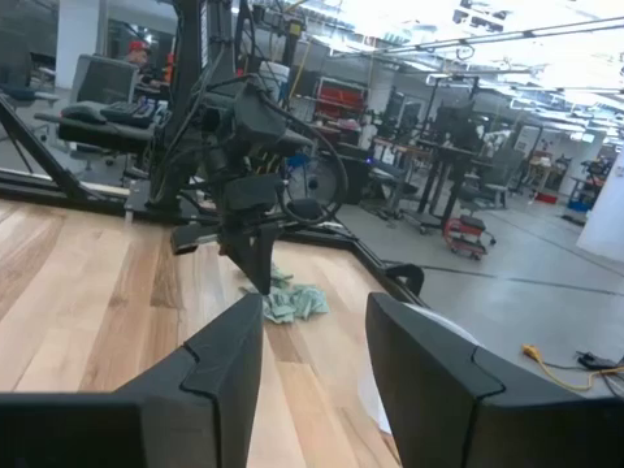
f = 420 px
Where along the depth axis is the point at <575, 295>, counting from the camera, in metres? about 3.84 m
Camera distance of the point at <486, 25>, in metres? about 4.80 m
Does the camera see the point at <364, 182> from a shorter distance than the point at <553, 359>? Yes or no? no
